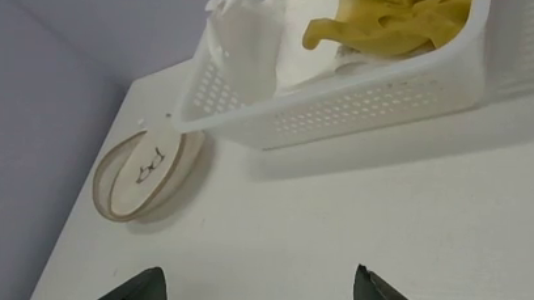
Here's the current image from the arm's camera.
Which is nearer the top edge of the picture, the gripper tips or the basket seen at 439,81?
the basket seen at 439,81
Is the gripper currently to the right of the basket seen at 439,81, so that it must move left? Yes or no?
no
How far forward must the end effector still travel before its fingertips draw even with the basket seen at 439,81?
25.5 cm
